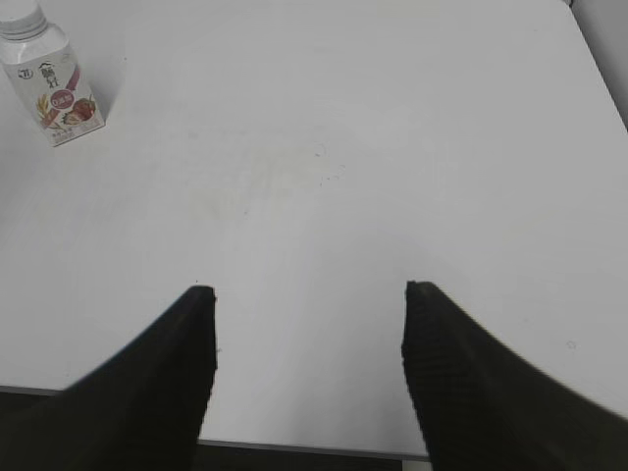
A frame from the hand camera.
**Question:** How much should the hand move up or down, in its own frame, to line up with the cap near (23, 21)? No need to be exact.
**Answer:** up: 6 centimetres

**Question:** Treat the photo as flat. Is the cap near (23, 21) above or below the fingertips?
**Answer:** above

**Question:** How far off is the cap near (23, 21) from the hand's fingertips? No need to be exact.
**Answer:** 37 centimetres

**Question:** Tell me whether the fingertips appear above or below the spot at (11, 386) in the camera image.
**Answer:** above

